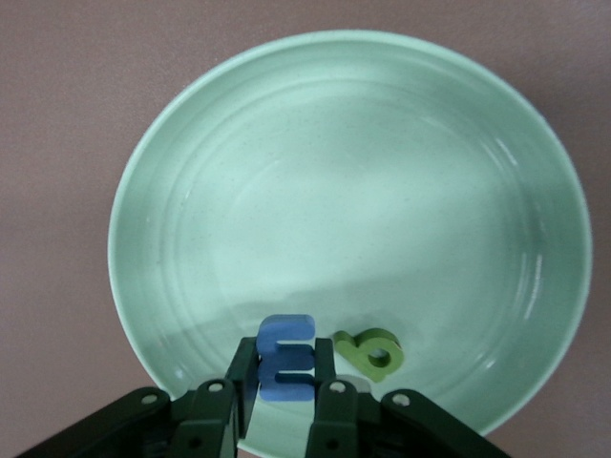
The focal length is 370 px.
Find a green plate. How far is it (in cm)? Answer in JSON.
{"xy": [353, 178], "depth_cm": 16.3}
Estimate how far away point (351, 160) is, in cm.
16.1
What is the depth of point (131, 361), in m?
0.210
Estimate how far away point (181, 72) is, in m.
0.160
